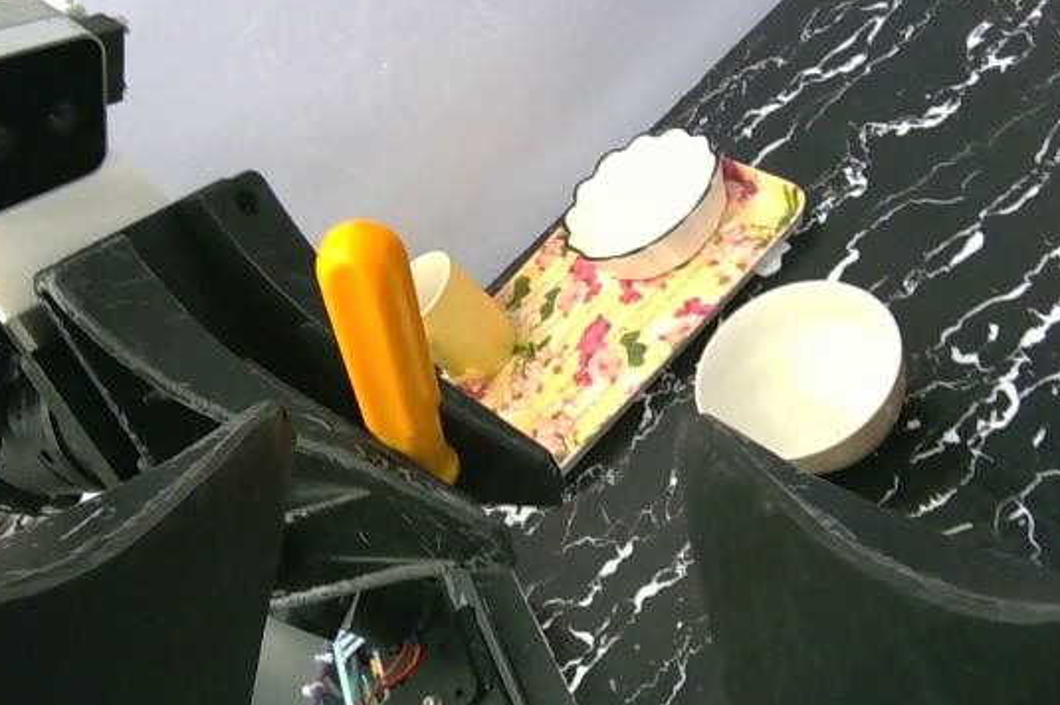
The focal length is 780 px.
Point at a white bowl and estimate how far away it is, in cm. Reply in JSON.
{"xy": [801, 371], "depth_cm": 46.5}
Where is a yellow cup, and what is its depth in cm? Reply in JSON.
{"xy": [470, 331], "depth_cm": 65.1}
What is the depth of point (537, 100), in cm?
74.8
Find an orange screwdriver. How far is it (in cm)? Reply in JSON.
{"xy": [365, 262], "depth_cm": 14.2}
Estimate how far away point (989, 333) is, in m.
0.431
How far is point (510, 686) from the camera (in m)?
0.500
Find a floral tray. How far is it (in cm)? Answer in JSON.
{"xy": [597, 335], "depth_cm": 63.0}
